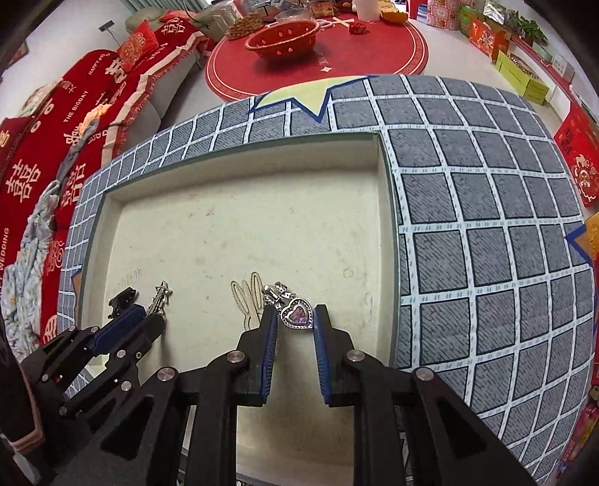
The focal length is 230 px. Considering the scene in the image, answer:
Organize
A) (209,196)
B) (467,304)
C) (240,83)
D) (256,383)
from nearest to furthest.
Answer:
(256,383)
(467,304)
(209,196)
(240,83)

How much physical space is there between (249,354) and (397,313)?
2.50 inches

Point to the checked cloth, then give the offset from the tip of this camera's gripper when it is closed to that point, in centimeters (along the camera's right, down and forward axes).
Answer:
(487, 224), offset (12.8, -5.7, -1.8)

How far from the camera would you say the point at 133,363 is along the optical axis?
106 mm

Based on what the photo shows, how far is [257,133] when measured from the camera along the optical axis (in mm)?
184

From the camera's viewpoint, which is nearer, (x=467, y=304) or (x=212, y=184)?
(x=467, y=304)

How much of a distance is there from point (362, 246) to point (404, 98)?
0.146 metres

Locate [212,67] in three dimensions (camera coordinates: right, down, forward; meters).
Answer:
(-0.248, -0.579, 0.500)

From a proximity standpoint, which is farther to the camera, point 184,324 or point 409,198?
point 184,324

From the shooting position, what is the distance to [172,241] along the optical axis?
17.5 cm

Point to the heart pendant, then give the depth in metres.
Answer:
(298, 316), 0.129 metres

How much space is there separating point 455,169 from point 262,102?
187 millimetres

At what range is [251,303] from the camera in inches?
5.56

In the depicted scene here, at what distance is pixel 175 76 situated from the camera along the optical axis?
1.051m

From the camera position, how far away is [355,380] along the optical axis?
0.225ft

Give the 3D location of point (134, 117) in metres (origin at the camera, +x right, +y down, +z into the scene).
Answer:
(-0.778, -0.675, 0.773)

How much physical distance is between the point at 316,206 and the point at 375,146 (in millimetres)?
54

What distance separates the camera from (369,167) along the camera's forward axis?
0.446ft

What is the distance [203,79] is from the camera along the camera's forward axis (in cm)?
130.2
